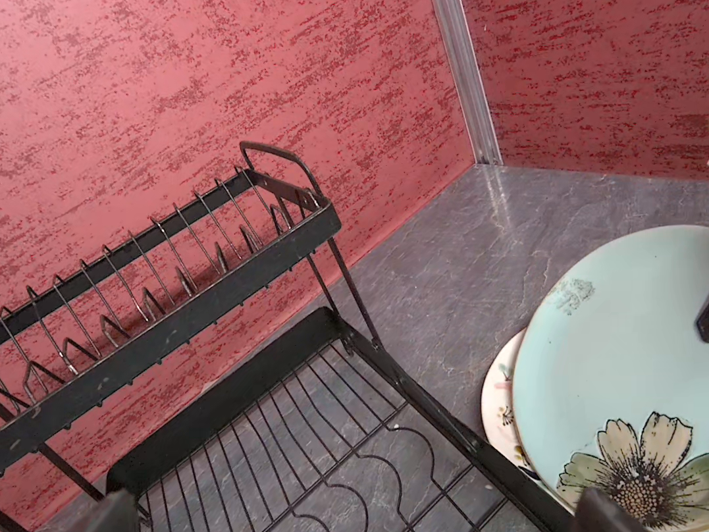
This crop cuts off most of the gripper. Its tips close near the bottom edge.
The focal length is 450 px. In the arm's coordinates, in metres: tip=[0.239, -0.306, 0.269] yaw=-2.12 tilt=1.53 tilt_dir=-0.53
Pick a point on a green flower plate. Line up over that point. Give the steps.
Green flower plate: pixel (668, 374)
Going straight down, the gripper lands: below the picture
Gap right in the picture ≈ 0.153 m
Gap up in the picture ≈ 0.160 m
Picture right, in the arm's axes = (cos(yaw), sin(yaw)) = (cos(-2.12), sin(-2.12)) = (-0.522, -0.853)
Picture up, in the arm's axes = (-sin(yaw), cos(yaw)) = (0.853, -0.522)
Move = gap right · picture right + gap up · picture up = 0.153 · (-0.522, -0.853) + 0.160 · (0.853, -0.522) = (0.057, -0.214) m
New position = tip + move = (0.239, -0.306) + (0.057, -0.214) = (0.296, -0.520) m
Length of the move = √(0.057² + (-0.214)²) = 0.221 m
Lined up before the move (within 0.02 m)? 0.221 ≥ 0.02, so no
